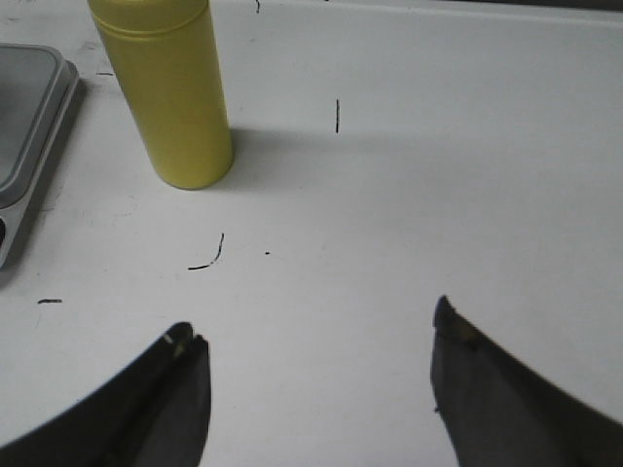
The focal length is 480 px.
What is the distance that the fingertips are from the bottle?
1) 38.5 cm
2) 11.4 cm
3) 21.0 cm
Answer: 3
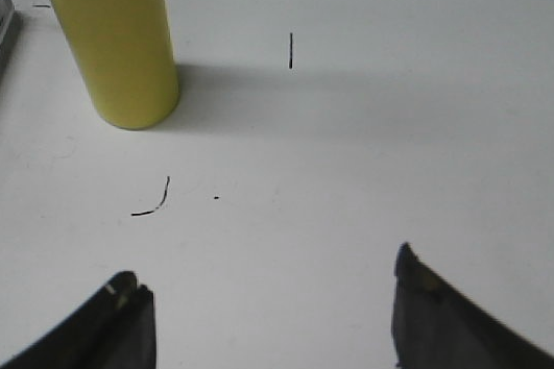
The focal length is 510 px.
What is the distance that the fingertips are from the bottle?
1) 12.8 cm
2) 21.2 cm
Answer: 2
